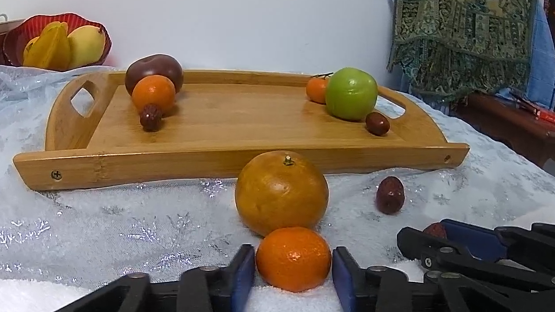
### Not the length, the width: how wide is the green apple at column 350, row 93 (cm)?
About 5.8 centimeters.

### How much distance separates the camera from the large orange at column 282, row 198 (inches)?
About 6.8 inches.

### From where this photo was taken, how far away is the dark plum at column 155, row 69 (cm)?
About 31.3 centimeters.

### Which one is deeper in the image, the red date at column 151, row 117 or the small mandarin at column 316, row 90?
The small mandarin.

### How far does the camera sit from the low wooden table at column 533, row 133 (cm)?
About 58.4 centimeters.

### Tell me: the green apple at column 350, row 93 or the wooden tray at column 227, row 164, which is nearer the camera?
The wooden tray.

